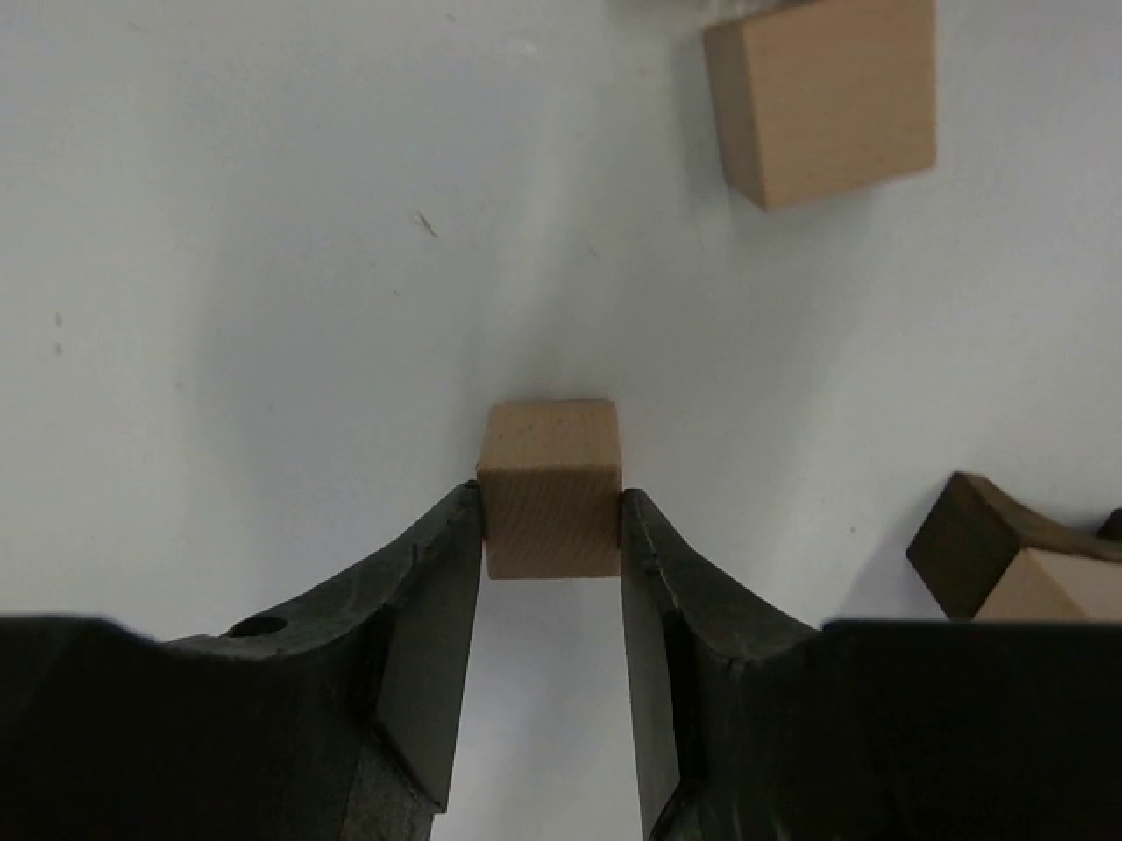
Query: Work out how far the tan cube at 551,468 is from the camera's viewpoint. Report lengths in centimeters. Reply in plain English.
Result: The tan cube at 551,468 is at a depth of 13.8cm.
Query: Would the tan cube at 551,468 make it through a 1.4cm-wide passage?
Result: No.
